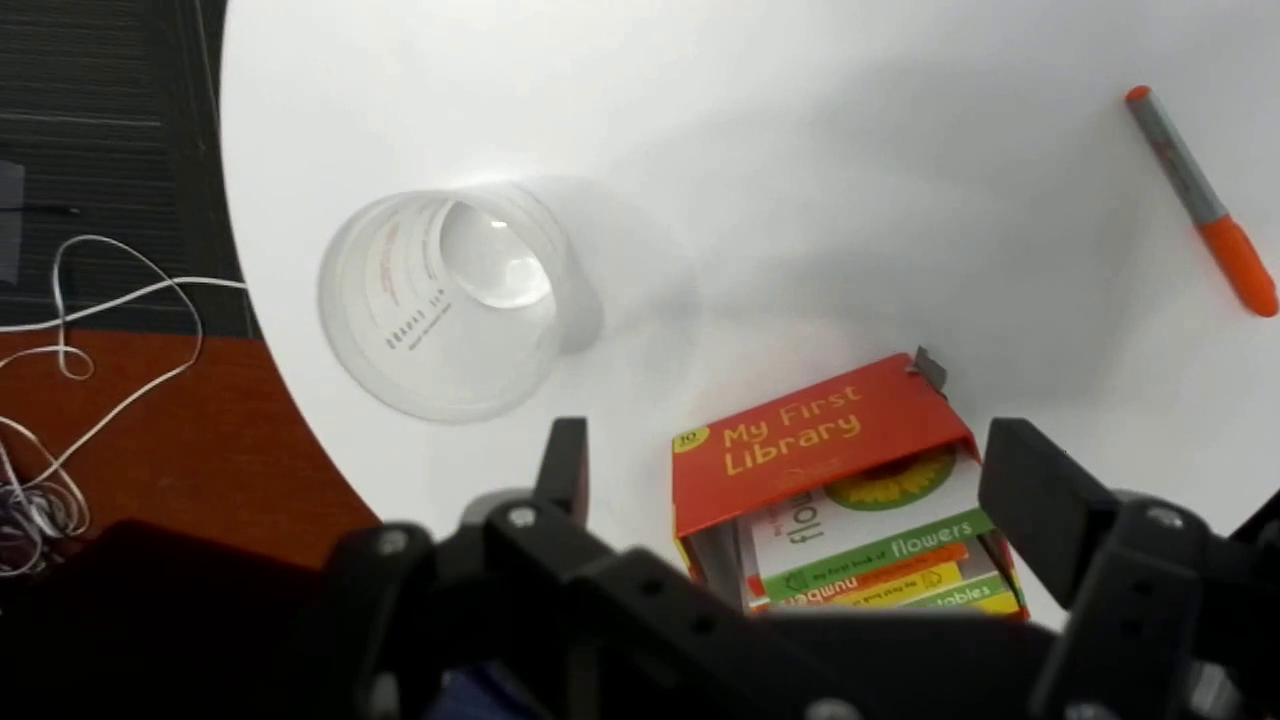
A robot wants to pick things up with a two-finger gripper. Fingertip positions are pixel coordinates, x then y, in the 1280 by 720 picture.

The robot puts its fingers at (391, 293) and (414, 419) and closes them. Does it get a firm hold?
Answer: No

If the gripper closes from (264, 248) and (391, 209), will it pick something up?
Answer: No

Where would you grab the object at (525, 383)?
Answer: [[439, 161], [448, 220]]

